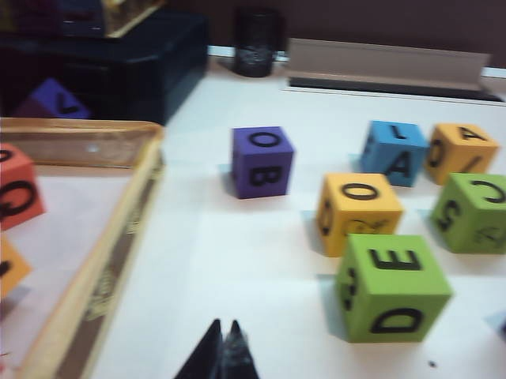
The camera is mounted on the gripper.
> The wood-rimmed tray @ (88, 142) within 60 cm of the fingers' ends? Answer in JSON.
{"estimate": true}
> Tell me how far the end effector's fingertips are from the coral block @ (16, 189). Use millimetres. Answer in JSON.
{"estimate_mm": 266}
